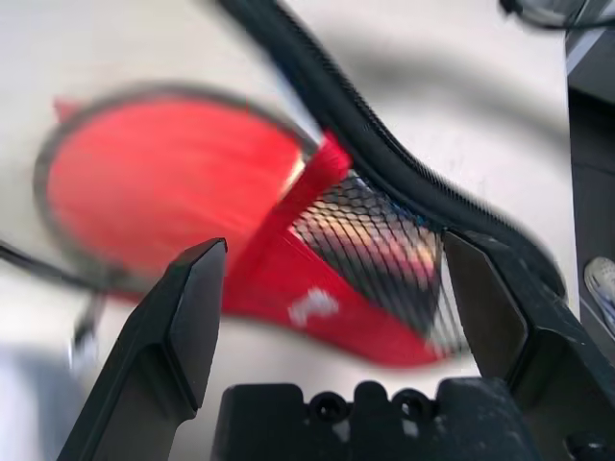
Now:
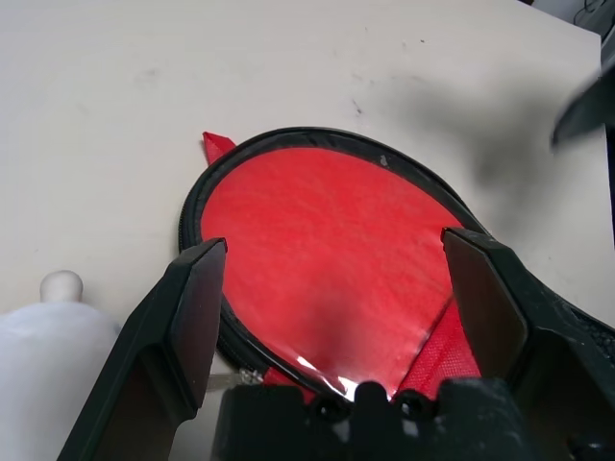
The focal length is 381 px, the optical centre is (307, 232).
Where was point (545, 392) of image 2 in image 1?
on the gripper
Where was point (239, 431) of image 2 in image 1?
on the gripper
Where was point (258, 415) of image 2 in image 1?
on the gripper
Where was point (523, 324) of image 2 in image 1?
on the gripper
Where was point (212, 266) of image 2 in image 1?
on the gripper
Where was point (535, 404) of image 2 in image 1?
on the gripper
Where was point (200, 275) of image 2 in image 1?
on the gripper
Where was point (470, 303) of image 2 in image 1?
on the gripper
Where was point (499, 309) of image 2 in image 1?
on the gripper
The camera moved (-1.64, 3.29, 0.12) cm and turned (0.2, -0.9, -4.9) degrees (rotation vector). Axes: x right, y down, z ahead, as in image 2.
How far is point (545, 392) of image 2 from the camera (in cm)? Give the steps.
In image 1: it moves with the camera, so can't triangulate
Depth by eye ~ 7.6 cm
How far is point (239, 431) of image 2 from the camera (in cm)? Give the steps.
In image 1: it moves with the camera, so can't triangulate
Depth by eye ~ 5.8 cm
